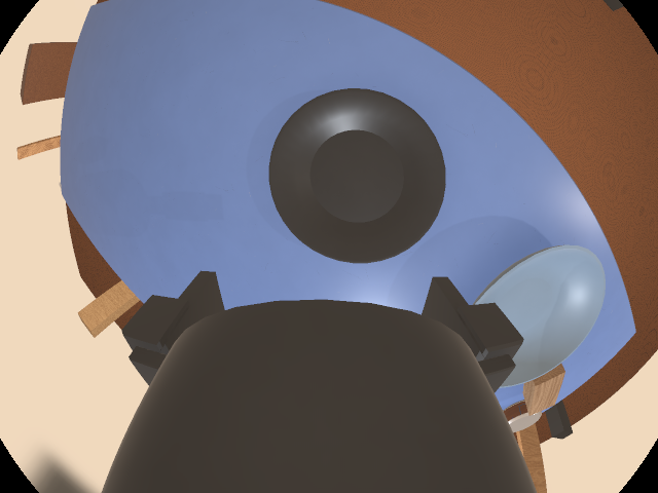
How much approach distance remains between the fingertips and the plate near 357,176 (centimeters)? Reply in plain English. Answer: In the gripper's forward direction, the gap from the tips to the plate near 357,176 measures 11.2 cm.
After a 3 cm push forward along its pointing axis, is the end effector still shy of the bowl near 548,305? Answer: yep
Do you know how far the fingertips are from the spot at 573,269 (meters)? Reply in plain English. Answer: The separation between the fingertips and the spot at 573,269 measures 0.252 m.
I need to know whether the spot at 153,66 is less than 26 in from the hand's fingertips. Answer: yep
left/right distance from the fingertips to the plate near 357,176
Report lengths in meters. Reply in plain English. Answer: For the fingers to line up with the plate near 357,176, the hand should shift 0.026 m to the right.
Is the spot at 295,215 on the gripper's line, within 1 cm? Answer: nope
